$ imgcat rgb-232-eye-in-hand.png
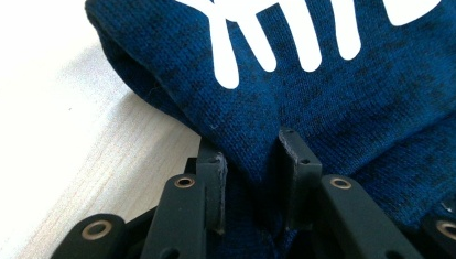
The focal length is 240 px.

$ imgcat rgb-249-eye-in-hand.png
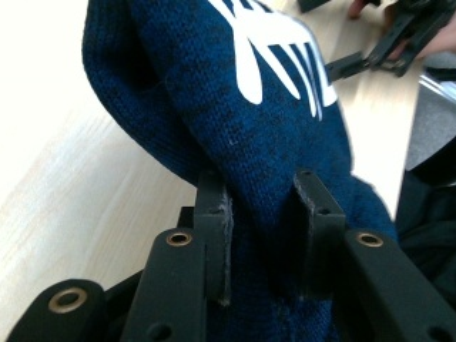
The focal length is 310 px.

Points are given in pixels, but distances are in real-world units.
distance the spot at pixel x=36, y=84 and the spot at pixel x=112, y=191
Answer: 10.3cm
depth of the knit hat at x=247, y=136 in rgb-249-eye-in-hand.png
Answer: 8.6cm
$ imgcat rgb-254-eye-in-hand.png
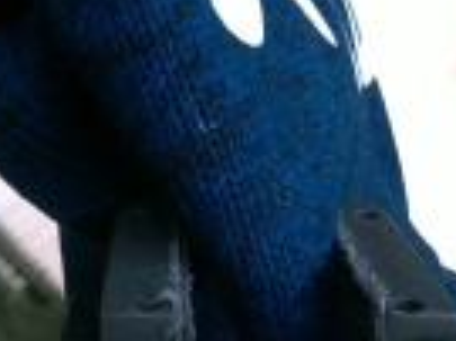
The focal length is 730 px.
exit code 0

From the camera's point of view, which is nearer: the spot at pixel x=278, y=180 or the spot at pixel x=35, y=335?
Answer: the spot at pixel x=278, y=180
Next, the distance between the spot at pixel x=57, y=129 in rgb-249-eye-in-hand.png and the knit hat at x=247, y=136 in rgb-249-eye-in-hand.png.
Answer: 19.6cm
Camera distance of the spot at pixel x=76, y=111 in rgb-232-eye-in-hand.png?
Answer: 10.4cm
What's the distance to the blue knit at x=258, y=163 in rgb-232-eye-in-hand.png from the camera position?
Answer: 8.6cm
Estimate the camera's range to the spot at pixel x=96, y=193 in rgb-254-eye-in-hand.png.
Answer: 10.3cm
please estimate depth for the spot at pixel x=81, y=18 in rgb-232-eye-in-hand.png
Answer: 11.4cm
